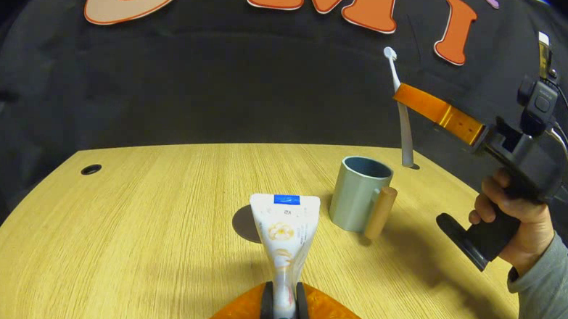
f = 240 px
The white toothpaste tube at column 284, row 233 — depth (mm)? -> 130
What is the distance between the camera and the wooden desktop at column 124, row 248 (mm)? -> 242
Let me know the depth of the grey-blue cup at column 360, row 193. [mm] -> 315
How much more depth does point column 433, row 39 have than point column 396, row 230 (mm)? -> 147
